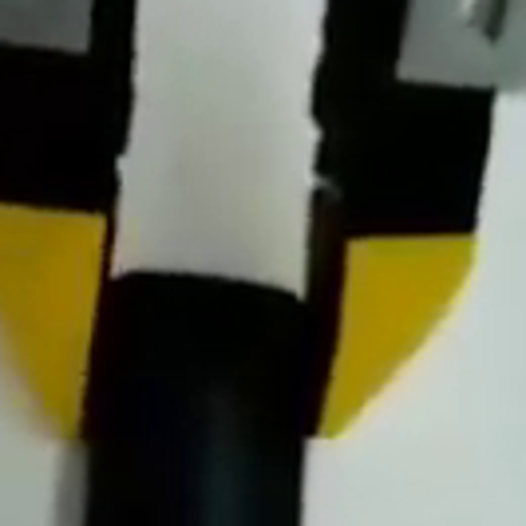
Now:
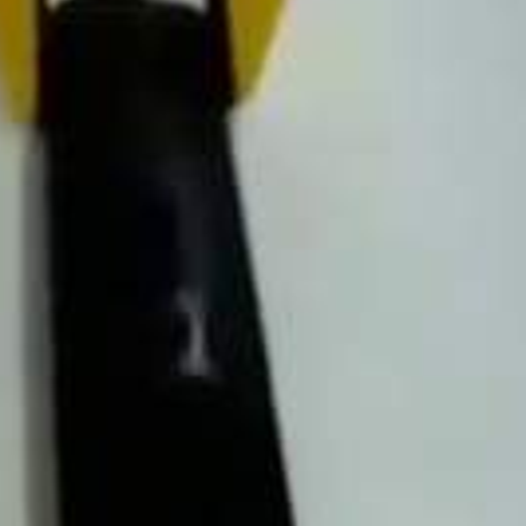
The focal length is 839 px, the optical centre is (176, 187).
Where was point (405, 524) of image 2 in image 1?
out of view
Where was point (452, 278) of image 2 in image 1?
out of view
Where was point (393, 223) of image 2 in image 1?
out of view
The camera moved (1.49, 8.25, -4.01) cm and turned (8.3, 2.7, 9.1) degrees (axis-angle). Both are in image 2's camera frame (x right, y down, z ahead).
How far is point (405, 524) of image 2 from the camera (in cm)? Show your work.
In image 1: out of view, so can't triangulate
Depth by eye ≈ 14.1 cm
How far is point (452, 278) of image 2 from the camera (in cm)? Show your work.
In image 1: out of view, so can't triangulate
Depth by eye ≈ 17.3 cm
